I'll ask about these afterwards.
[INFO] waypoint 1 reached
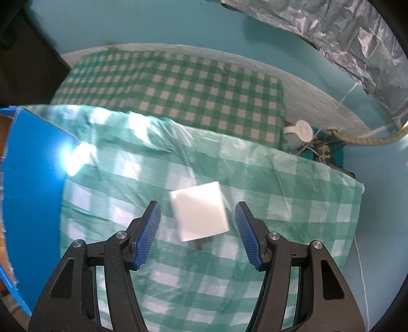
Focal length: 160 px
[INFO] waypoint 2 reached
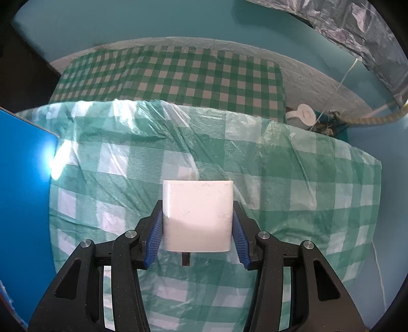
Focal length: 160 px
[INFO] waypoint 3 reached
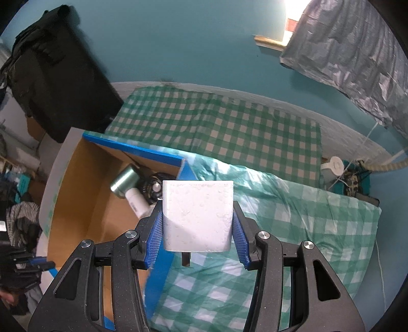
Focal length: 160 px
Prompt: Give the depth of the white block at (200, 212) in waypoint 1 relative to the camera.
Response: 0.140 m.

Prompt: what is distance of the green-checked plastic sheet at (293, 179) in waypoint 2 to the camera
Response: 0.129 m.

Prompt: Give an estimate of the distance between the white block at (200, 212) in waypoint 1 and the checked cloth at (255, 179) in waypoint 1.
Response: 0.075 m.

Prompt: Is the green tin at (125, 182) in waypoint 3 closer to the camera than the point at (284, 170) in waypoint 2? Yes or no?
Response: No.

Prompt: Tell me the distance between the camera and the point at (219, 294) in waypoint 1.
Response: 0.147 m.

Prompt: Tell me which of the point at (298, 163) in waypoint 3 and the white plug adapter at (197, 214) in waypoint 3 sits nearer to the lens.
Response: The white plug adapter at (197, 214) in waypoint 3.

